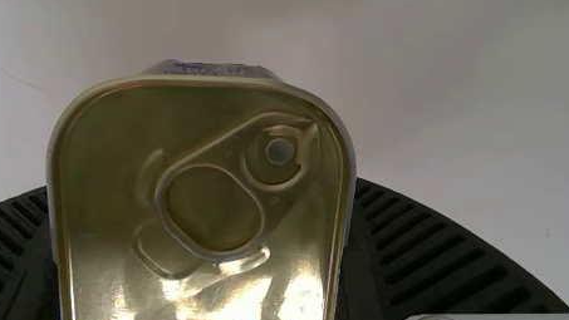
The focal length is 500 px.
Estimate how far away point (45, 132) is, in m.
0.217
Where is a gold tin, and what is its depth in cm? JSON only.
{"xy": [197, 298], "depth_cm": 9.1}
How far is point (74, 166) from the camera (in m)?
0.084
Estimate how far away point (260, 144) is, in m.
0.085
